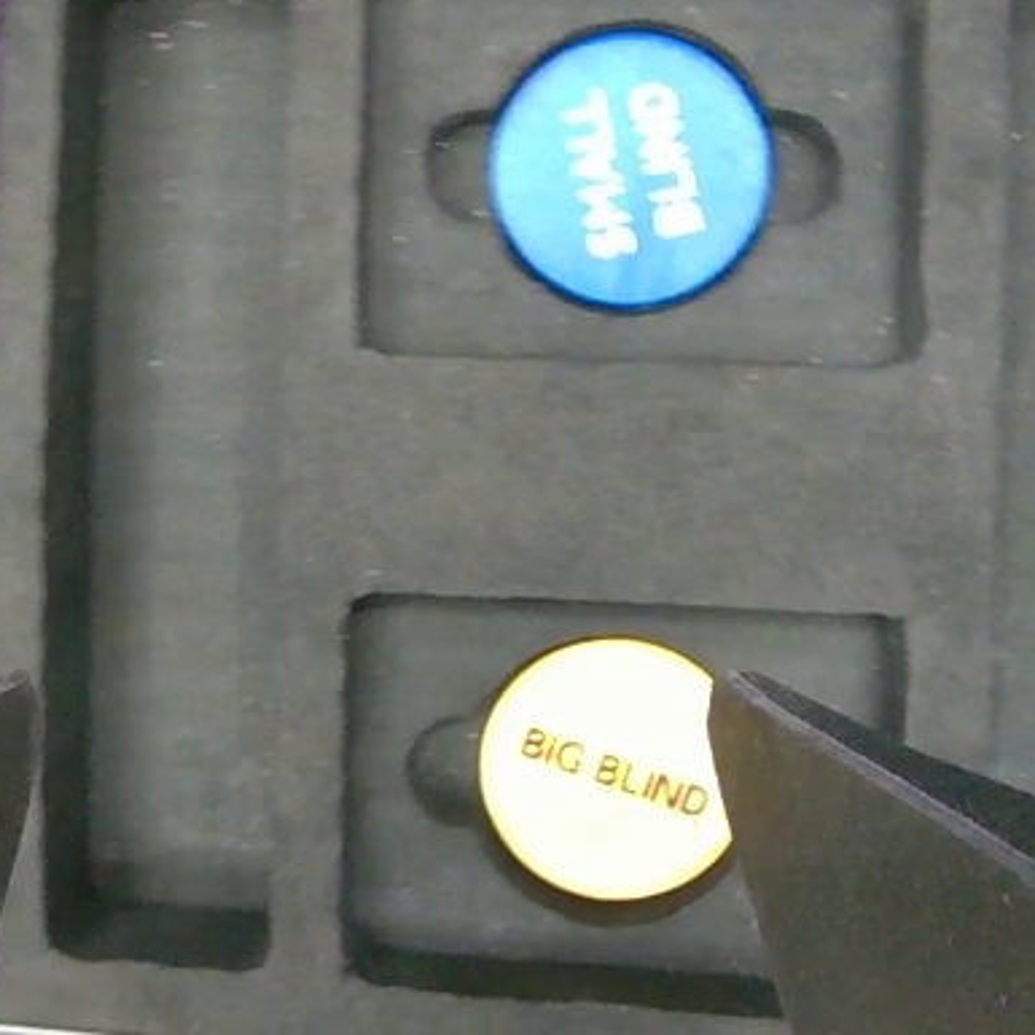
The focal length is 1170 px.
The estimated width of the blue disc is 4.9 centimeters.
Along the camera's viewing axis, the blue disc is 20.7 centimeters out.
